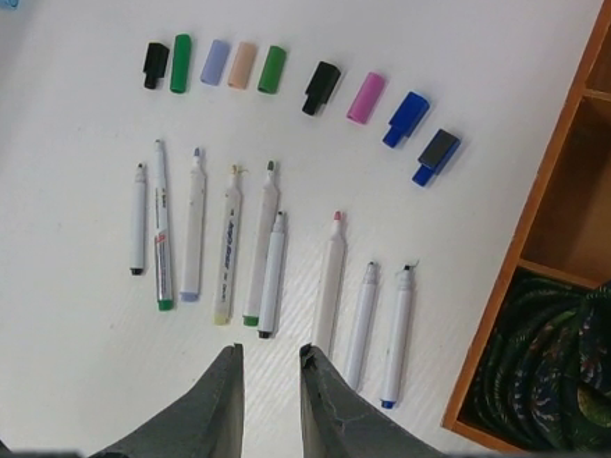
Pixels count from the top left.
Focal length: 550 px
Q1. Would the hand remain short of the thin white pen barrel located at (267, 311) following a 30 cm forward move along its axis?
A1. no

